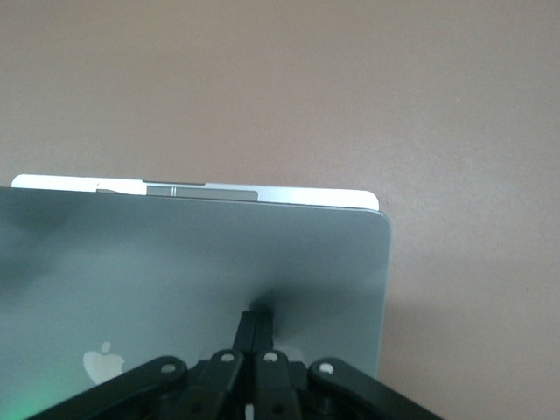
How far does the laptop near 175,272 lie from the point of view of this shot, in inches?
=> 6.5 inches
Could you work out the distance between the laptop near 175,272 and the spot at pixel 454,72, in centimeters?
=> 22.6 centimeters
